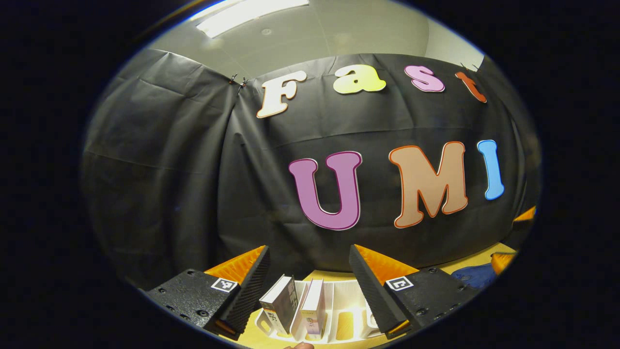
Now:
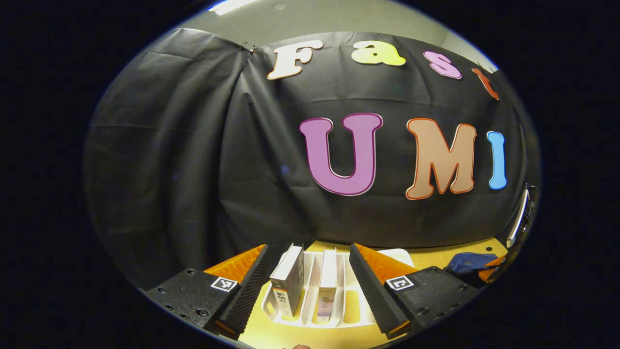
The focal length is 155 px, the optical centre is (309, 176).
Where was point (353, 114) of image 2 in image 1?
[335, 153]
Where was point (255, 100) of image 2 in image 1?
[247, 141]
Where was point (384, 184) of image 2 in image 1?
[372, 217]
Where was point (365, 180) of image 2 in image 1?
[352, 215]
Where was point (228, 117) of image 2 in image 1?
[223, 156]
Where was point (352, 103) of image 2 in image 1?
[336, 139]
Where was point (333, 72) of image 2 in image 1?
[316, 107]
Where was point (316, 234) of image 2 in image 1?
[314, 264]
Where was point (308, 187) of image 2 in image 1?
[301, 224]
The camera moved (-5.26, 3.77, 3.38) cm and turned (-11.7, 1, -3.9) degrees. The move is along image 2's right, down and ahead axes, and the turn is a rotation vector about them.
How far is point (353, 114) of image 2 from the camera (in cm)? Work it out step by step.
In image 1: (335, 153)
Lens distortion: too large to triangulate
Depth by eye ≈ 47.5 cm
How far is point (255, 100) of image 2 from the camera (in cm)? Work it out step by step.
In image 1: (247, 141)
Lens distortion: too large to triangulate
Depth by eye ≈ 59.7 cm
